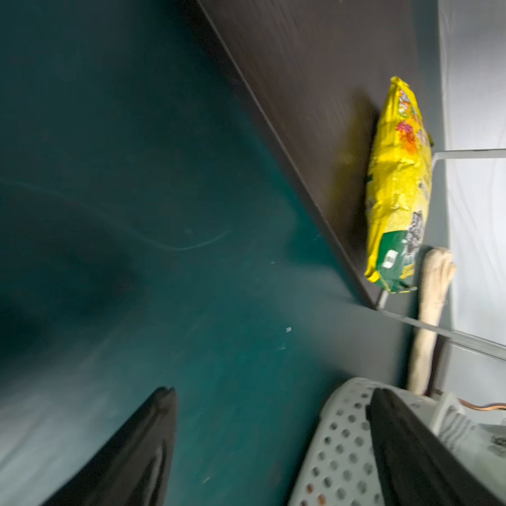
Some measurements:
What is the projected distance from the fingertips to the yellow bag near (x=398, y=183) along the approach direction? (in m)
about 0.142 metres
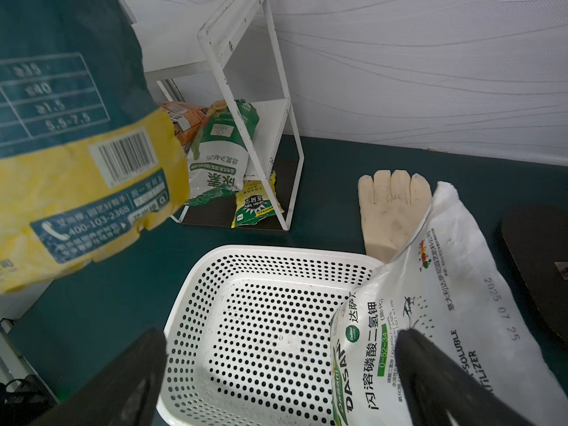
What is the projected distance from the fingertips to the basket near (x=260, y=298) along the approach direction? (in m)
about 0.275 metres
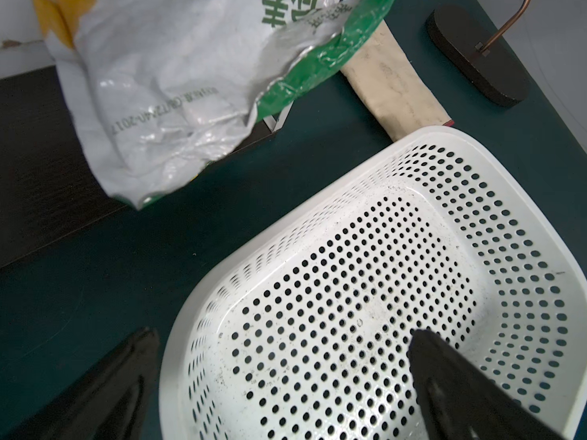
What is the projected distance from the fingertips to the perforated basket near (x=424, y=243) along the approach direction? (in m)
about 0.192 metres
